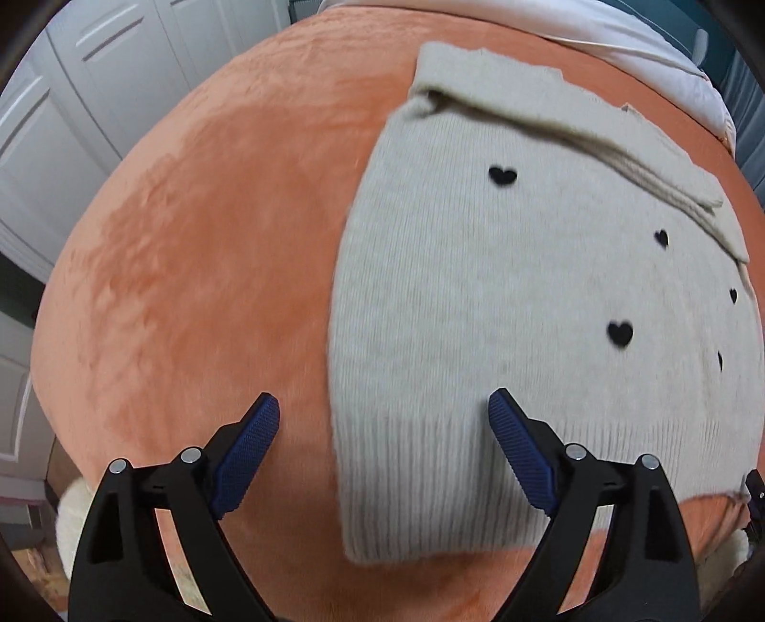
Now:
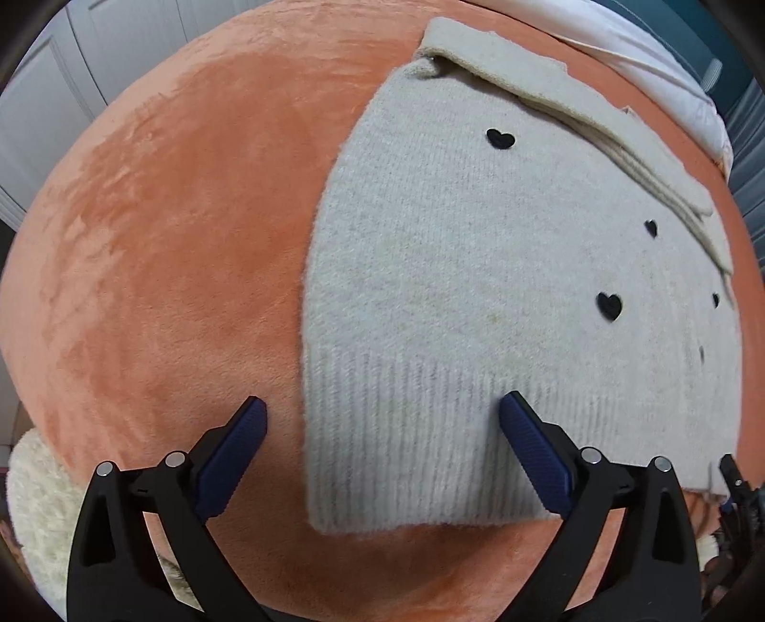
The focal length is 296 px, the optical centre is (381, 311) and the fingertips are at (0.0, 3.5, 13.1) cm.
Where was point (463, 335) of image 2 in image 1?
[475, 388]
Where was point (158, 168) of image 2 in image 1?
[177, 238]
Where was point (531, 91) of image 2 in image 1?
[529, 113]
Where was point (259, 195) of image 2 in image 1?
[277, 266]
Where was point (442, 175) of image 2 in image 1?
[447, 228]
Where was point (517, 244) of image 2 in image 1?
[525, 288]
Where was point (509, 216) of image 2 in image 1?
[516, 260]
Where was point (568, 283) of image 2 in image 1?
[577, 319]
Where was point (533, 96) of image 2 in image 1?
[531, 119]
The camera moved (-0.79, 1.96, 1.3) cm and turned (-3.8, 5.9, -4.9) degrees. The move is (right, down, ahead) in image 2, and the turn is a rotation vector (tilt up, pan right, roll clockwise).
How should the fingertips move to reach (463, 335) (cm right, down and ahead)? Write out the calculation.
Match in image 1: (475, 388)
Lens distortion: too large to triangulate
Estimated depth ≈ 12.3 cm
Right of the camera = (x - centre x) × depth / focal length = (463 - 381) × 12.3 / 296 = 3.4 cm
Down from the camera = (y - centre y) × depth / focal length = (335 - 311) × 12.3 / 296 = 1.0 cm
Offset = (right, down, depth) - fingertips = (3.4, 1.0, 12.3) - (0.0, 3.5, 13.1) = (3.4, -2.5, -0.8) cm
Between the fingers? no
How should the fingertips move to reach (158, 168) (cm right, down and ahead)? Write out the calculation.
Match in image 1: (177, 238)
Lens distortion: too large to triangulate
Estimated depth ≈ 13.9 cm
Right of the camera ≈ -15.2 cm
Down from the camera ≈ -9.7 cm
Offset = (right, down, depth) - fingertips = (-15.2, -9.7, 13.9) - (0.0, 3.5, 13.1) = (-15.2, -13.2, 0.8) cm
Between the fingers? no
